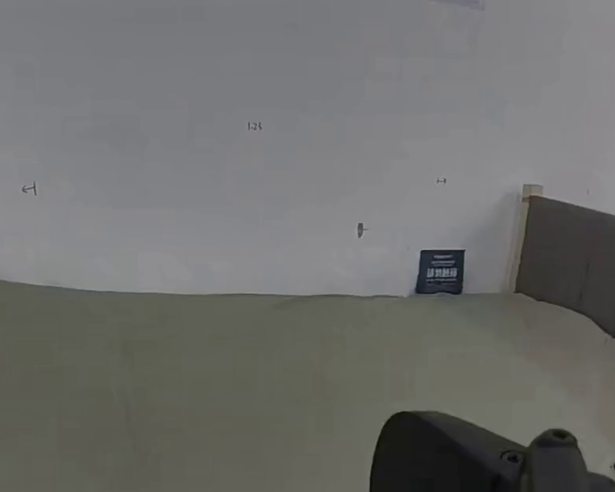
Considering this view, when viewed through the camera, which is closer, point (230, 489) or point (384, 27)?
point (230, 489)

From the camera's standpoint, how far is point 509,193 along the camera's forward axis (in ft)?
4.934

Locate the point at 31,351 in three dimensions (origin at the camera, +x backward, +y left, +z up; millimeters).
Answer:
(-721, 504, -216)

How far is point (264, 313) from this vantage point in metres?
1.125

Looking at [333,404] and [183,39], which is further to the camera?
[183,39]

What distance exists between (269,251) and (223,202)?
19.6cm

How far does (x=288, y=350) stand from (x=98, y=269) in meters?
0.622

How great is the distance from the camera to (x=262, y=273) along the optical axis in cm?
131.3

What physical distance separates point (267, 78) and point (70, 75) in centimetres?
55.2

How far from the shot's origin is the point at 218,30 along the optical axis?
44.02 inches

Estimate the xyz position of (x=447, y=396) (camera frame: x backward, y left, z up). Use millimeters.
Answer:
(-815, -277, -274)

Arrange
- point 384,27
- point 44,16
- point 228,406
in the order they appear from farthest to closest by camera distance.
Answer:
point 384,27, point 44,16, point 228,406

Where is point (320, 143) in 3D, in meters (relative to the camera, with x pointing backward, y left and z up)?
(-1.275, -0.045, 0.286)

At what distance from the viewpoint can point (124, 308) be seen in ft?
3.344

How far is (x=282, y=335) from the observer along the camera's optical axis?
1003 millimetres

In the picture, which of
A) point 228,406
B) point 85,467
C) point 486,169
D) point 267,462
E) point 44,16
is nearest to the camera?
point 85,467

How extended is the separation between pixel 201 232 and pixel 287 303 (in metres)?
0.313

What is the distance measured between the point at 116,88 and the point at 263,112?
0.414m

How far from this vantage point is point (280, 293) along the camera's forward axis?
1346 millimetres

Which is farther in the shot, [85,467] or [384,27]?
[384,27]

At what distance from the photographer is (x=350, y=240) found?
1.370m

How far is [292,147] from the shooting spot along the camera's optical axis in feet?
4.113

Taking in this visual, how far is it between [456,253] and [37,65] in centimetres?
141.4
